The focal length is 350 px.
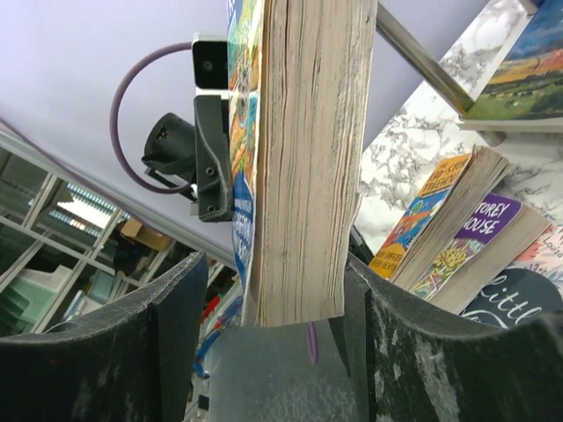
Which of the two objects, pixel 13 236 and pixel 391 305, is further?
pixel 13 236

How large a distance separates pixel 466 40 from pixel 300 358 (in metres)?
0.678

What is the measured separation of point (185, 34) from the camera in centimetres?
67.2

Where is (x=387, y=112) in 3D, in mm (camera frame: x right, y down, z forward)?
(236, -232, 786)

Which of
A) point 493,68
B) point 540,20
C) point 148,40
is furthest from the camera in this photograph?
point 148,40

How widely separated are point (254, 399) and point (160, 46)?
0.699m

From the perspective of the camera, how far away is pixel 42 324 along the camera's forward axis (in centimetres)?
203.7

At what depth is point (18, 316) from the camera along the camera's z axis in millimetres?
1991

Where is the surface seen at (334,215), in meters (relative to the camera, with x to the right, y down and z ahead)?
(0.017, 0.001, 0.119)

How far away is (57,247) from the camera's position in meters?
2.351

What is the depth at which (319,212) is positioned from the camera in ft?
0.388

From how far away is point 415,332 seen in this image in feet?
0.212

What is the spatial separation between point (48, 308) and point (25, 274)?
10.31 inches

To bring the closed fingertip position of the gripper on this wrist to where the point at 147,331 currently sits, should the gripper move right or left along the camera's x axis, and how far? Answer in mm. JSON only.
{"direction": "left", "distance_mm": 26}

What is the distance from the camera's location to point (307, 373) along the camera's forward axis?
54.8 centimetres

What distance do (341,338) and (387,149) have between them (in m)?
0.391

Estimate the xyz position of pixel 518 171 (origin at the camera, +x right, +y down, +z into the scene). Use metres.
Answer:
(0.291, -0.052, 0.423)

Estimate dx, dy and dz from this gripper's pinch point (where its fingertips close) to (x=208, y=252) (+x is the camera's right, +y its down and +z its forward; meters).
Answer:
(-0.179, 0.076, 0.690)

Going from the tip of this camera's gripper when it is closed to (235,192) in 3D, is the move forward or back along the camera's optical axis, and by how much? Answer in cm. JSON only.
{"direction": "forward", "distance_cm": 4.7}

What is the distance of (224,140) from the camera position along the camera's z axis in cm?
24.5

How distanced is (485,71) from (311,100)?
0.603 metres

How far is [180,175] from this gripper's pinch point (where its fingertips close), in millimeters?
239

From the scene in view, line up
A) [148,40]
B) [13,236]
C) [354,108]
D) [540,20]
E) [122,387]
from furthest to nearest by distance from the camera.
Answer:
1. [13,236]
2. [148,40]
3. [540,20]
4. [354,108]
5. [122,387]

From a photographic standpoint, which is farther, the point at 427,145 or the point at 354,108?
the point at 427,145

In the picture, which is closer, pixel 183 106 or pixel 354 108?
pixel 354 108

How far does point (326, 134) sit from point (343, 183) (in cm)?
1.7

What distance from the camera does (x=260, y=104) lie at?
0.112 metres
